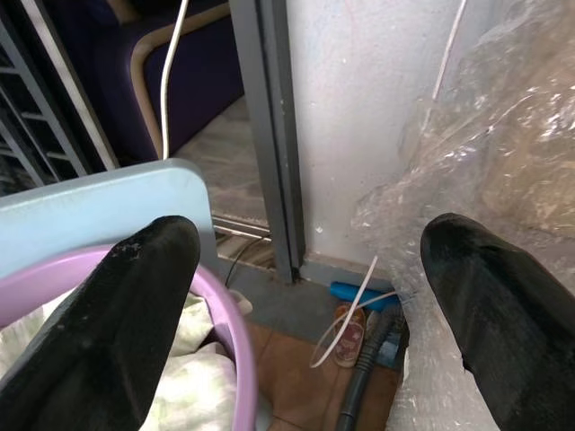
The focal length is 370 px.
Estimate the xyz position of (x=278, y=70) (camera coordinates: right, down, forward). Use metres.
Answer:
(-0.021, -0.268, 0.680)

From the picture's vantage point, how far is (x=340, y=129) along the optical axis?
0.767m

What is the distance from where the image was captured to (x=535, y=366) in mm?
61

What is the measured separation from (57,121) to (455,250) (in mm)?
1222

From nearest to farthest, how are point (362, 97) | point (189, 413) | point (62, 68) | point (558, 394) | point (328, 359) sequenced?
point (558, 394) < point (189, 413) < point (362, 97) < point (328, 359) < point (62, 68)

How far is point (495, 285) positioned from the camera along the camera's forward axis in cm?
6.9

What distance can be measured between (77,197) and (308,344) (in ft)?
2.336

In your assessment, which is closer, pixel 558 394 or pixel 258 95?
pixel 558 394

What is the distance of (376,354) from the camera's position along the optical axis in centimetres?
87.7

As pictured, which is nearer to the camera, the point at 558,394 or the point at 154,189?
the point at 558,394

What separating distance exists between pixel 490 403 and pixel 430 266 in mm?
36

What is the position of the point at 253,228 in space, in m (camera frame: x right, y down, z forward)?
(-0.115, 0.046, 1.160)

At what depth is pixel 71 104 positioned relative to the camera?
44.92 inches

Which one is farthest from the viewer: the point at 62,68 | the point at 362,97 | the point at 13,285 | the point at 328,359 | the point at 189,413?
the point at 62,68

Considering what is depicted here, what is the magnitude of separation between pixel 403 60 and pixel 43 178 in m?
1.201

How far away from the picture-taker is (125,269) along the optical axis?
0.226 feet

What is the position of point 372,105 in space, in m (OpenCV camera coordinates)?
(0.159, -0.210, 0.706)

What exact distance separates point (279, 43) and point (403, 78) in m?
0.231

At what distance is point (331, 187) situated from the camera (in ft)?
2.864

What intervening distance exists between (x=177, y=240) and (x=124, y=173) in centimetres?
34.9

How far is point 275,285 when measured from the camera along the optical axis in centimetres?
107.3

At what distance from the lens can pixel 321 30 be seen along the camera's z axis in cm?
65.1

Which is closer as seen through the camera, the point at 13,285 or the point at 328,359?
the point at 13,285
